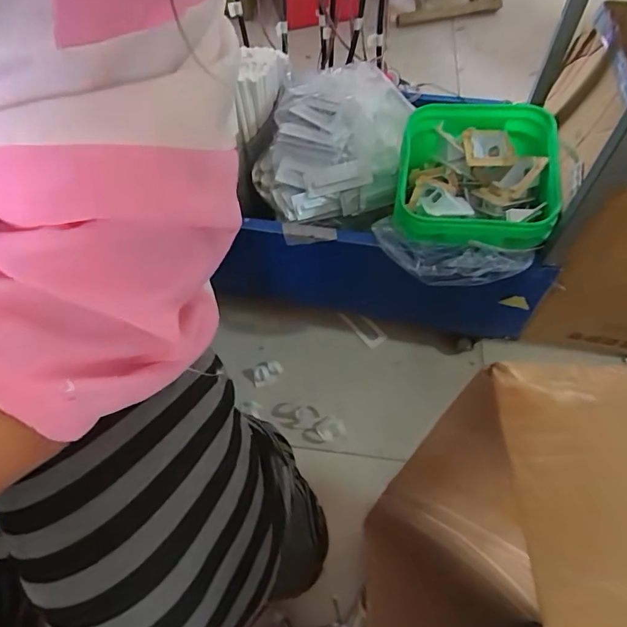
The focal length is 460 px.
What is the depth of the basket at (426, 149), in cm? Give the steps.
Opposite edges: (397, 175), (561, 175)
Actual size ≈ 23.6 cm
Size in the image = 561 − 397 = 164 px
Depth = focal length × actual size / size in the image = 460 × 23.6 / 164 = 66.2 cm
